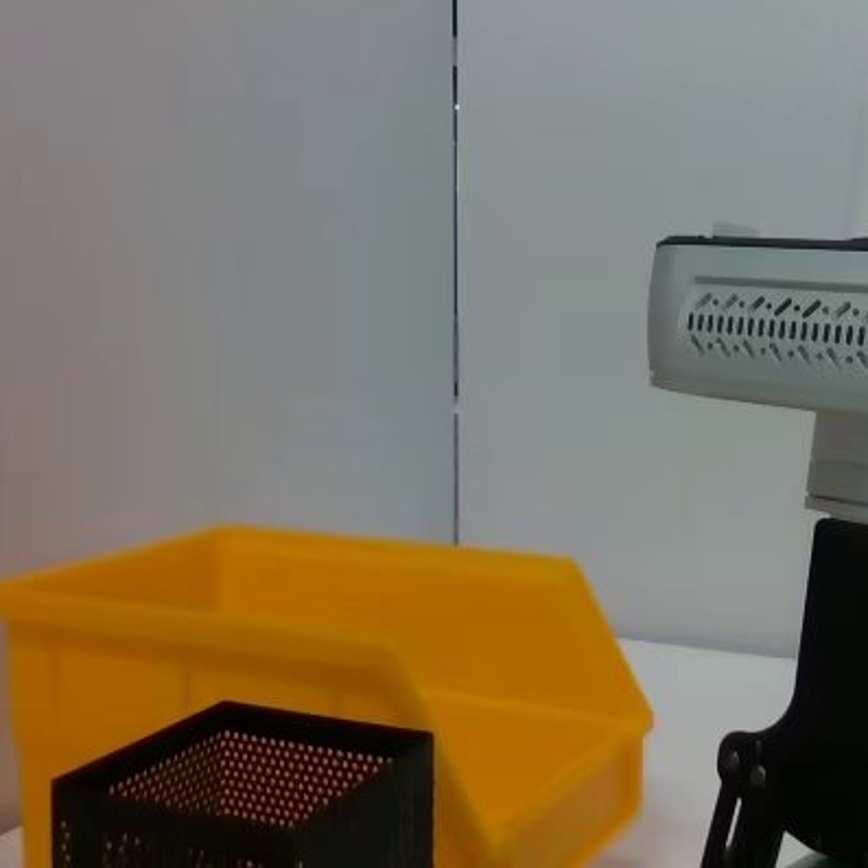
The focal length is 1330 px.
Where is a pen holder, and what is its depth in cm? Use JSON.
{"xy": [243, 792], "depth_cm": 38.8}
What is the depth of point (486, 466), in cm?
93.8
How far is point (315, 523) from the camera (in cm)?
79.8
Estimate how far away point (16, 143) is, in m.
0.594
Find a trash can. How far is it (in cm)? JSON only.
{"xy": [318, 672], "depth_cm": 43.6}
